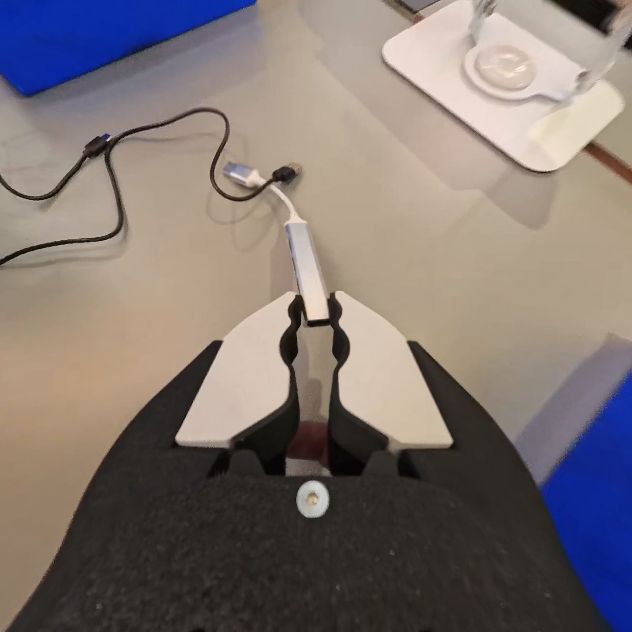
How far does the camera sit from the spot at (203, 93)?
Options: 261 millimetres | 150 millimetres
261 millimetres
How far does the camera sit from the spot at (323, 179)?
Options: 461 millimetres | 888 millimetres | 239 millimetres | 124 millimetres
239 millimetres
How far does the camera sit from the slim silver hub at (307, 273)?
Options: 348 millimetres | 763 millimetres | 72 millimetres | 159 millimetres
159 millimetres
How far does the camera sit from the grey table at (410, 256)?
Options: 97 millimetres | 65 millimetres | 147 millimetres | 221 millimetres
221 millimetres
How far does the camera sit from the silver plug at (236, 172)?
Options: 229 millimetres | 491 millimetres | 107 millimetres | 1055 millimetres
229 millimetres
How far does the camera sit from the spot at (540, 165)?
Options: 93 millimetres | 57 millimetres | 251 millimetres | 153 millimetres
251 millimetres
